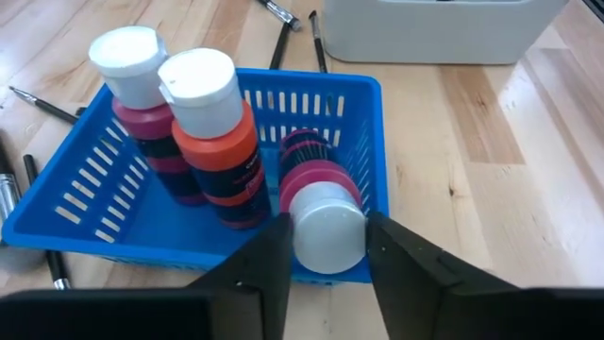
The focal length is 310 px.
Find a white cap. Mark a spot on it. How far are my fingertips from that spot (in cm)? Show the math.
Where the fingertips would meet: pixel (332, 226), depth ~ 11.0 cm
White cap: pixel (198, 76), depth ~ 10.3 cm
Ahead = object depth - fingertip depth = 10.3 - 11.0 = -0.7 cm
Right of the fingertips ~ -4.6 cm
Down from the fingertips ~ -5.2 cm
Total distance = sqrt(ahead**2 + right**2 + down**2) = sqrt((-0.7)**2 + (-4.6)**2 + (-5.2)**2) = 7.0 cm
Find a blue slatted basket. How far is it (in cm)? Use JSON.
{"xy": [97, 209], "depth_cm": 15.6}
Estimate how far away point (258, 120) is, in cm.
20.1
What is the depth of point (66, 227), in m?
0.138
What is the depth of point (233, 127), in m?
0.119
